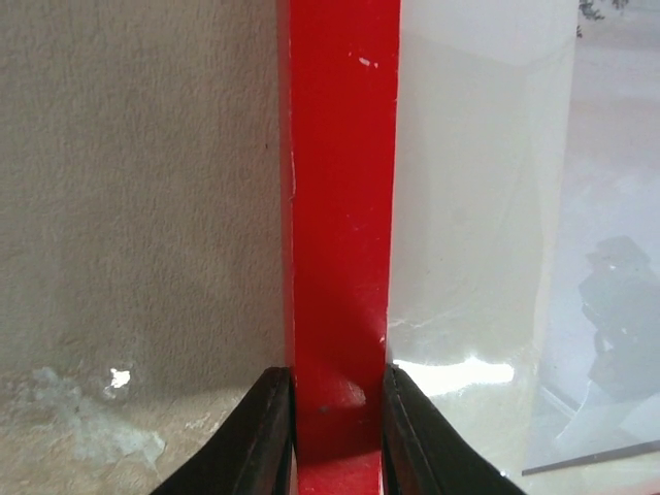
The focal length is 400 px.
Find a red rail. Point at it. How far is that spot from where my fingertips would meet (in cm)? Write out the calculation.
Where the fingertips would meet: at (336, 391), depth ~ 9.5 cm
Red rail: at (340, 206), depth ~ 7.5 cm
Forward = object depth - fingertip depth = 7.5 - 9.5 = -2.0 cm
Right of the fingertips ~ 0.0 cm
Down from the fingertips ~ -4.2 cm
Distance = sqrt(forward**2 + right**2 + down**2) = sqrt((-2.0)**2 + 0.0**2 + (-4.2)**2) = 4.7 cm
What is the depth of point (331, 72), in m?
0.069
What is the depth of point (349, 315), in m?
0.081
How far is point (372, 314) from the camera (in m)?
0.082
